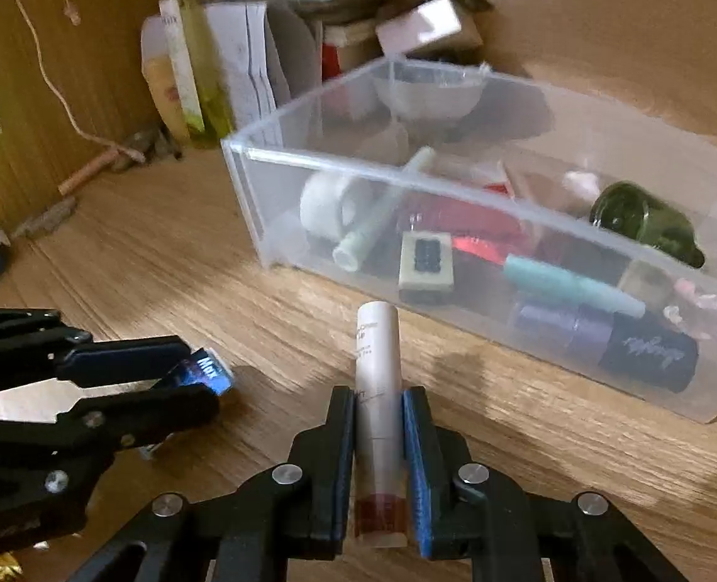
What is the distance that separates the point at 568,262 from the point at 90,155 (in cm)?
47.0

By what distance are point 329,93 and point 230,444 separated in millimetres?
191

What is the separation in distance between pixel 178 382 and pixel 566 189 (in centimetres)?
20.8

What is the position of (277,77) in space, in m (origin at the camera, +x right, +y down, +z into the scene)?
(-0.066, -0.171, 0.272)

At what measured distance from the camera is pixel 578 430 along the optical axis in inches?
5.22

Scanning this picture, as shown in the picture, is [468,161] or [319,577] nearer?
[319,577]

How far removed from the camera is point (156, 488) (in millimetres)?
131

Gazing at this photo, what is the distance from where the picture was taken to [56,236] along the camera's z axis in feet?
0.934

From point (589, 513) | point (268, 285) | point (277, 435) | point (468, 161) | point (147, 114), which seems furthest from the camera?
point (147, 114)

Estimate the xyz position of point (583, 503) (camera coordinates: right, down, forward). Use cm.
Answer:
(4.6, 4.4, 6.1)

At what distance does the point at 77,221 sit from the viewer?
29.4 centimetres

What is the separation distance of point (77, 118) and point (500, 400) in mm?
480

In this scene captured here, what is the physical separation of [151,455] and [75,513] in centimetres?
7.0

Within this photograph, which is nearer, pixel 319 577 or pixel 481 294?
pixel 319 577

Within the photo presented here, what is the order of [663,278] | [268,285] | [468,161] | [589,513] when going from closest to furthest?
[589,513]
[663,278]
[268,285]
[468,161]

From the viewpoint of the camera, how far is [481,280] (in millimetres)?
144

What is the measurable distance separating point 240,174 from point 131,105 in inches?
13.61

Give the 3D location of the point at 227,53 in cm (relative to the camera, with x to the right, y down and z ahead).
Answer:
(-11.7, -21.2, 28.4)

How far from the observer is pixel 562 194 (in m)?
0.176

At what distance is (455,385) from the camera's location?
156 millimetres

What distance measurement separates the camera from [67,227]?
0.956 feet

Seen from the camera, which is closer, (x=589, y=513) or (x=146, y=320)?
(x=589, y=513)

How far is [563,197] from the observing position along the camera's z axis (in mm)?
176
